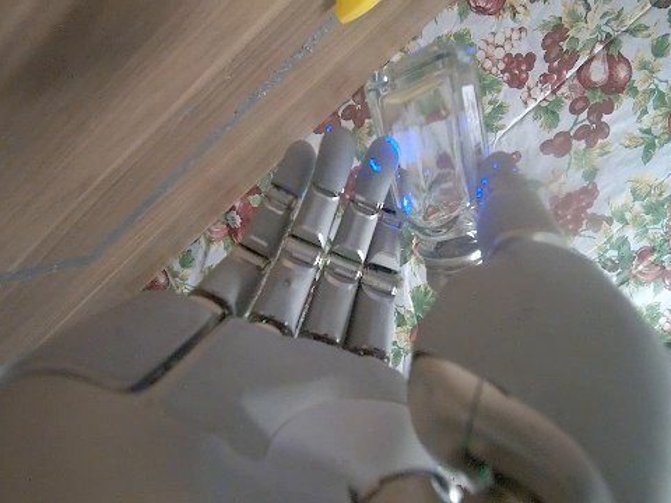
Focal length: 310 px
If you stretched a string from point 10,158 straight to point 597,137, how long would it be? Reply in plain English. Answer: About 29.5 in apart.
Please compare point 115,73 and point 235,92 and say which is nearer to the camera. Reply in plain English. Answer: The closer one is point 115,73.
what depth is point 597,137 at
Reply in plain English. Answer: 20.8 in from the camera.
